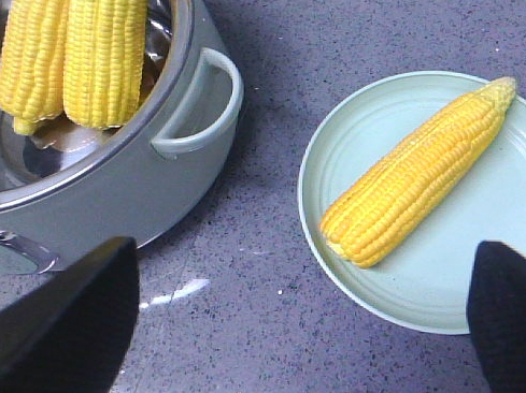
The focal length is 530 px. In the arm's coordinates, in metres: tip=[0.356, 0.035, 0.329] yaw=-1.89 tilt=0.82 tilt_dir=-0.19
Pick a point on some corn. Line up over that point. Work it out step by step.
Corn: pixel (379, 210)
Where the gripper would land: (354, 361)
Gap right in the picture ~ 0.020 m
Gap up in the picture ~ 0.089 m
Picture right, in the arm's axes = (cos(yaw), sin(yaw)) = (cos(-1.89), sin(-1.89)) = (-0.314, -0.949)
Picture up, in the arm's axes = (-sin(yaw), cos(yaw)) = (0.949, -0.314)
Move = gap right * picture right + gap up * picture up = 0.020 * (-0.314, -0.949) + 0.089 * (0.949, -0.314) = (0.078, -0.047) m
Target = tip + move = (0.356, 0.035) + (0.078, -0.047) = (0.434, -0.012) m
Length of the move = sqrt(0.078**2 + (-0.047)**2) = 0.091 m
Lined up before the move (within 0.02 m)? 0.091 >= 0.02, so no
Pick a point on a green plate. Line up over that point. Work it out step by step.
Green plate: pixel (520, 199)
Where the gripper would land: (354, 361)
Gap right in the picture ~ 0.121 m
Gap up in the picture ~ 0.108 m
Picture right, in the arm's axes = (cos(yaw), sin(yaw)) = (cos(-1.89), sin(-1.89)) = (-0.314, -0.949)
Picture up, in the arm's axes = (-sin(yaw), cos(yaw)) = (0.949, -0.314)
Move = gap right * picture right + gap up * picture up = 0.121 * (-0.314, -0.949) + 0.108 * (0.949, -0.314) = (0.064, -0.149) m
Target = tip + move = (0.356, 0.035) + (0.064, -0.149) = (0.420, -0.114) m
Length of the move = sqrt(0.064**2 + (-0.149)**2) = 0.162 m
Lined up before the move (within 0.02 m)? 0.162 >= 0.02, so no
